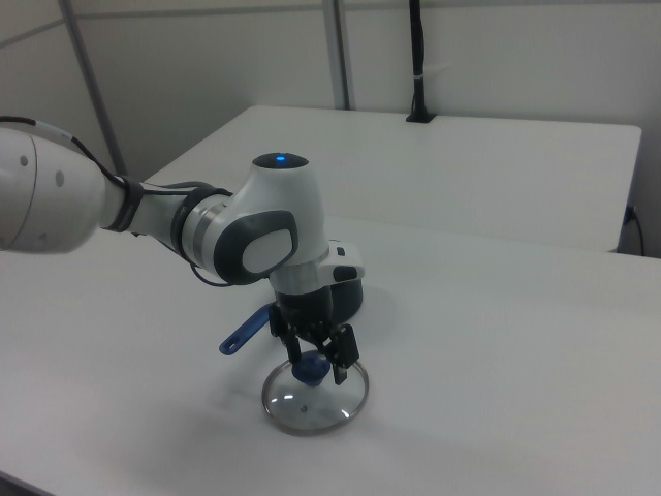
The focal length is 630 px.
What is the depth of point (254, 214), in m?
0.725
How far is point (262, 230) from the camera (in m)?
0.719
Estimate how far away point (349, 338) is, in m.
0.861
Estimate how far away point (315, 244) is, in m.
0.801
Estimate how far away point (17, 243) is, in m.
0.553
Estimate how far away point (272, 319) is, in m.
0.935
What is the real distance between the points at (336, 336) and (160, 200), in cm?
29.1
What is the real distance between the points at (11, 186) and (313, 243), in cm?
37.0
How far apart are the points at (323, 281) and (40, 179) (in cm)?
38.4
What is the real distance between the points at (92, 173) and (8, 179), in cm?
8.0
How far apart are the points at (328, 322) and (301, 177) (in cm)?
22.5
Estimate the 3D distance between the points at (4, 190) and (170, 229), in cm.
26.5
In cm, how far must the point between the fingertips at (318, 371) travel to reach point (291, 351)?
5.0
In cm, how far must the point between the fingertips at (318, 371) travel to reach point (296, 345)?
5.2
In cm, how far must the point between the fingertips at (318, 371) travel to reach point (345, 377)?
5.5
